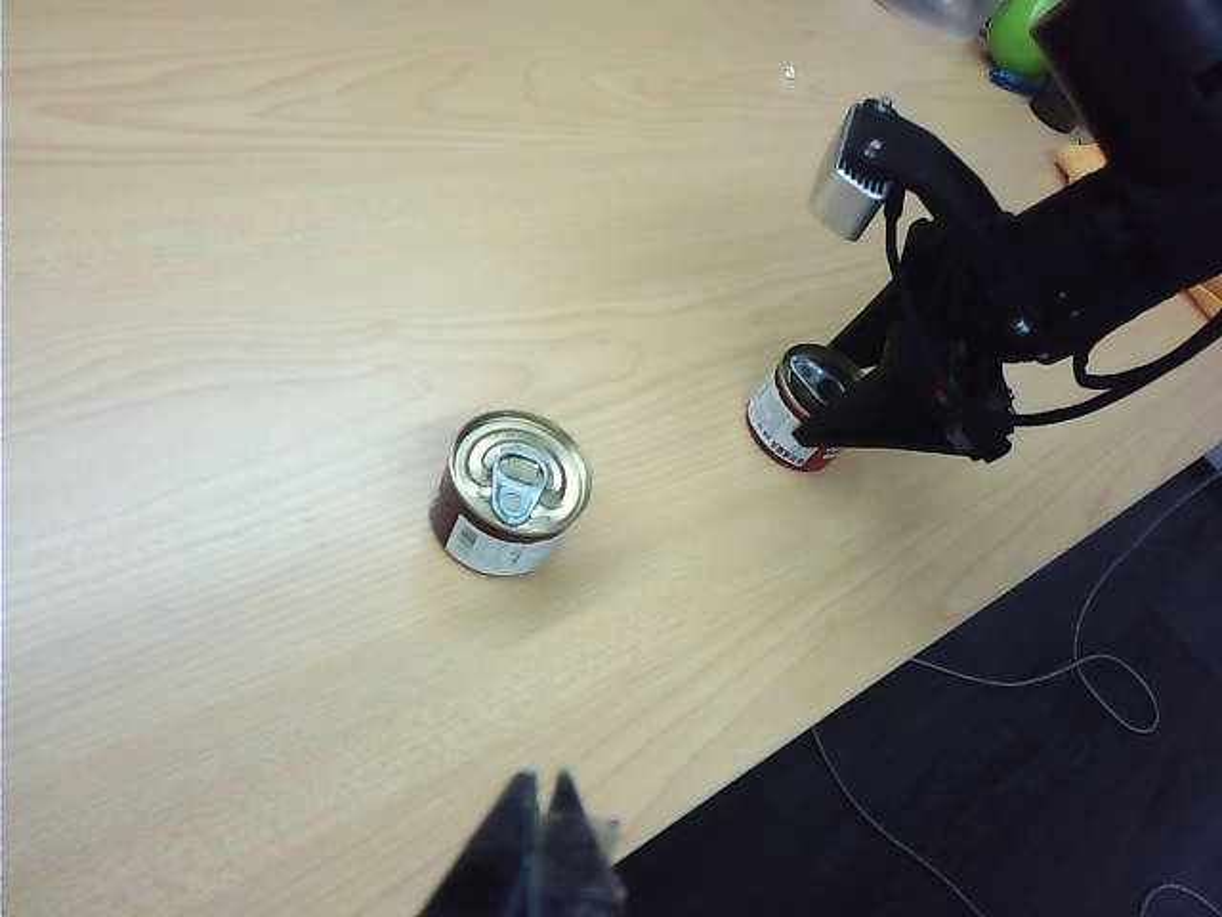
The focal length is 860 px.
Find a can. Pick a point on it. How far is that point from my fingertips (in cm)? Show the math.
Where the fingertips would meet: pixel (542, 808), depth ≈ 9.5 cm
Can: pixel (516, 482), depth ≈ 31.4 cm
Ahead = object depth − fingertip depth = 31.4 − 9.5 = 21.9 cm
Right of the fingertips ≈ -3.1 cm
Down from the fingertips ≈ -3.0 cm
Straight-line distance = √(ahead² + right² + down²) = √(21.9² + (-3.1)² + (-3.0)²) = 22.3 cm
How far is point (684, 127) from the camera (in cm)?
60.0
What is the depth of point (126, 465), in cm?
30.8
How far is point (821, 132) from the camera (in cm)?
67.5
